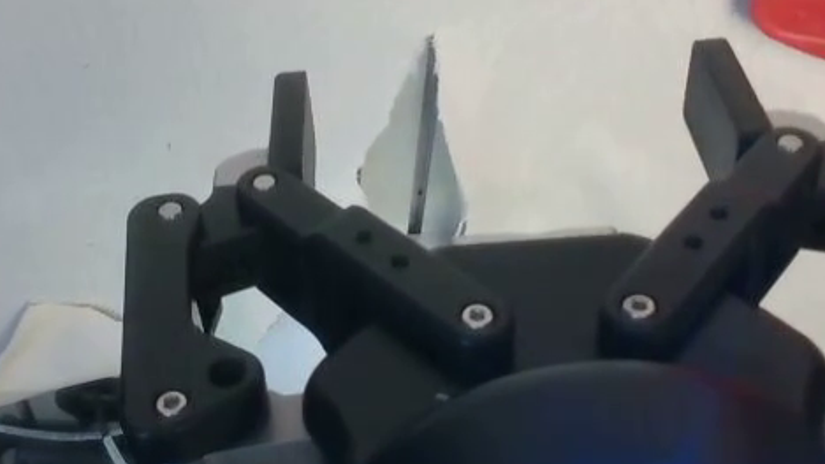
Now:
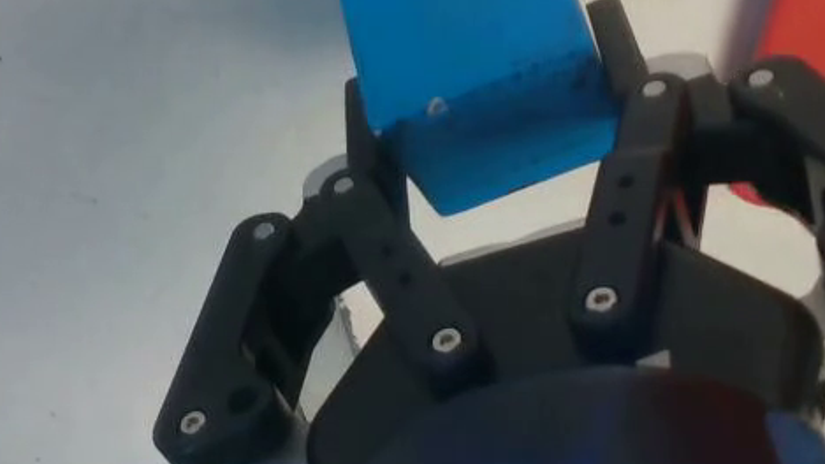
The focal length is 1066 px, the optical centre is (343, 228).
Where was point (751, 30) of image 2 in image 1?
out of view
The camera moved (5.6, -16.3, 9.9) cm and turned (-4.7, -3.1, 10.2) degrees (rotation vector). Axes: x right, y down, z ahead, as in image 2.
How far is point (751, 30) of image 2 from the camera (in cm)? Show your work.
Match in image 1: out of view, so can't triangulate
Estimated depth ≈ 34.4 cm
